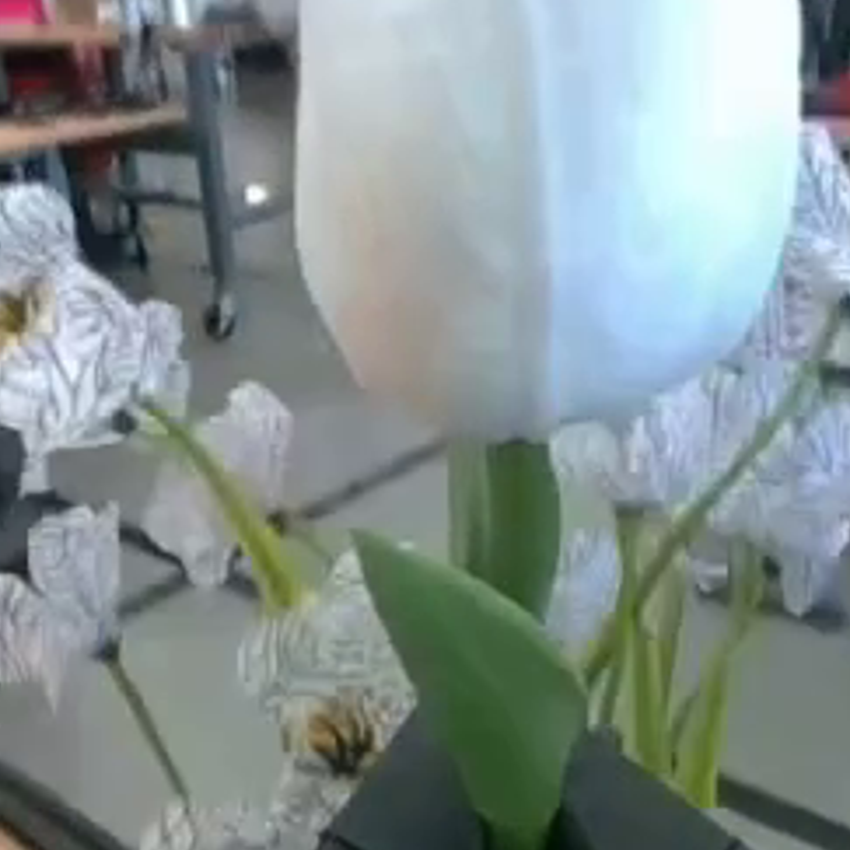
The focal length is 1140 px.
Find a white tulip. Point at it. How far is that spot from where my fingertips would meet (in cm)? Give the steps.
Where the fingertips would meet: at (509, 742), depth ≈ 10.9 cm
White tulip: at (550, 141), depth ≈ 8.0 cm
Forward = object depth − fingertip depth = 8.0 − 10.9 = -2.9 cm
Right of the fingertips ≈ 0.0 cm
Down from the fingertips ≈ -4.7 cm
Straight-line distance = √(forward² + right² + down²) = √((-2.9)² + 0.0² + (-4.7)²) = 5.5 cm
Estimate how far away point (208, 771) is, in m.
1.875
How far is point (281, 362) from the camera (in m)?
3.578
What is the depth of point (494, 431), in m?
0.091
